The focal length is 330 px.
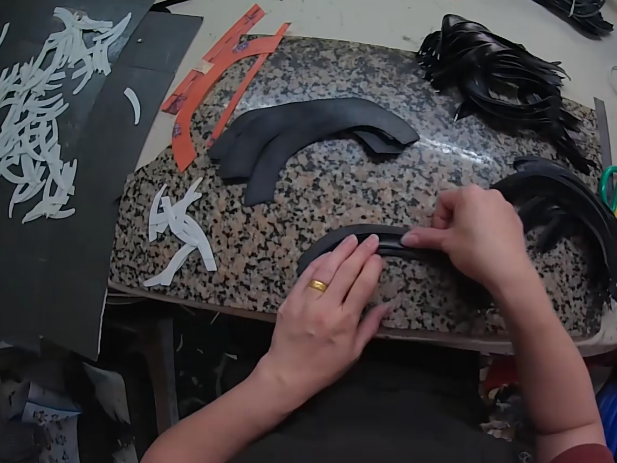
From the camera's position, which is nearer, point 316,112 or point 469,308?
point 469,308

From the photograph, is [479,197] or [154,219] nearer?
[479,197]

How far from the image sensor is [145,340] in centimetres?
81.8

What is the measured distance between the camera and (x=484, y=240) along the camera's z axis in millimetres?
246

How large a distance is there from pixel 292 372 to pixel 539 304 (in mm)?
229

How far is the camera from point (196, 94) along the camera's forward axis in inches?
15.55

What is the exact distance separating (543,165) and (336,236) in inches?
10.28

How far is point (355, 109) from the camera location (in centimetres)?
35.5

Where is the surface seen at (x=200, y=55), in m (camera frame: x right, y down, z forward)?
(-0.171, -0.249, 0.418)

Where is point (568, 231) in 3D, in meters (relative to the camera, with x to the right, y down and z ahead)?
(0.318, -0.003, 0.320)

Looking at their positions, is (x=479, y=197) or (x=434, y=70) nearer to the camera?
(x=479, y=197)

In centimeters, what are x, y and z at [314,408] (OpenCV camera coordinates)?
(-0.3, 18.7, 31.9)

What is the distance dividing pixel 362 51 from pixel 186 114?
0.238 metres

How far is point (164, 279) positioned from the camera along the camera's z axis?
359 millimetres

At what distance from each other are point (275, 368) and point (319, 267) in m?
0.107

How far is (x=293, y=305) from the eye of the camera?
12.14 inches

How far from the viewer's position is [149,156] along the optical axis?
40.2 centimetres

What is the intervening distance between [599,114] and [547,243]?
0.874 ft

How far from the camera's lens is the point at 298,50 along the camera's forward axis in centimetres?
38.9

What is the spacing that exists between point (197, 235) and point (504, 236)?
12.34 inches

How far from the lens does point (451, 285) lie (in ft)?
1.095
